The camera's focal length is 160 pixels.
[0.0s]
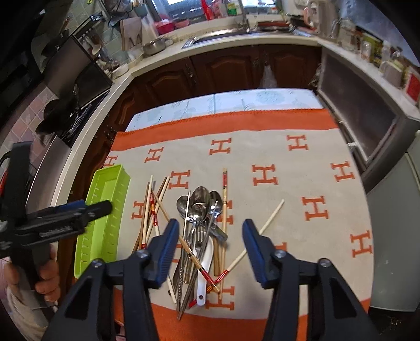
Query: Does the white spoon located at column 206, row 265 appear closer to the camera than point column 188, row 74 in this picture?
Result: Yes.
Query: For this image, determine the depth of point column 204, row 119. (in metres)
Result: 0.413 m.
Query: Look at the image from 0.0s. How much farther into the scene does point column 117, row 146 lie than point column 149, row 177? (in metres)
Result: 0.095 m.
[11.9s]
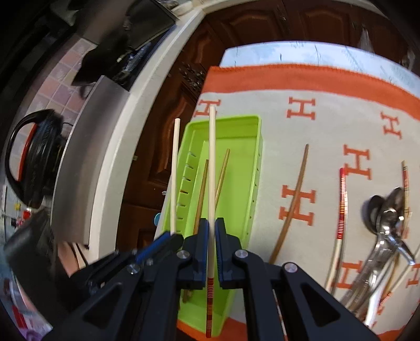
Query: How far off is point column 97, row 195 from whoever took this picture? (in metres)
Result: 0.253 m.
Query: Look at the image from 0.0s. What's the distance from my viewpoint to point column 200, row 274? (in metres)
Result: 0.217 m.
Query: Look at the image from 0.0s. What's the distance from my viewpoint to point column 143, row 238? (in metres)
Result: 0.276 m.
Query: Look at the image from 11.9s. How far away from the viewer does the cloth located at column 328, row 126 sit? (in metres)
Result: 0.177 m.
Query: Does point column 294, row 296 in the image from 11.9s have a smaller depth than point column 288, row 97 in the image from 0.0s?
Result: Yes.
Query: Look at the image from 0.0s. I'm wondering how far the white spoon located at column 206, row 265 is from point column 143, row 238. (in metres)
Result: 0.133 m.
